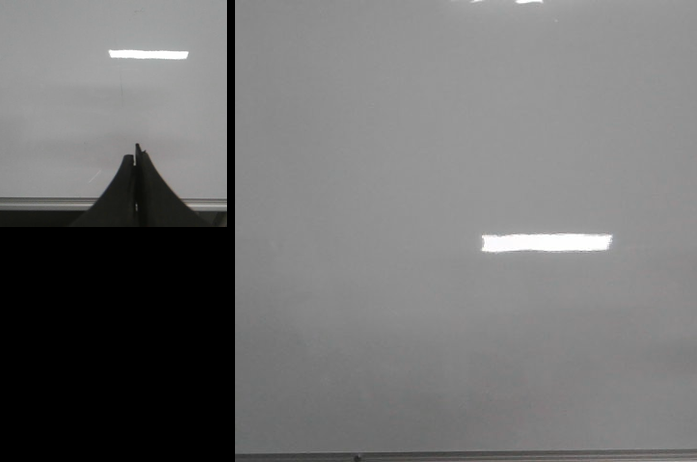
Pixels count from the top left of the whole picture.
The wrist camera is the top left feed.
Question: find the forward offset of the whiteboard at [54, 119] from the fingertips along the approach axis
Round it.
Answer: 7 in.

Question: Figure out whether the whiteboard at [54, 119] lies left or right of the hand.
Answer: Left.

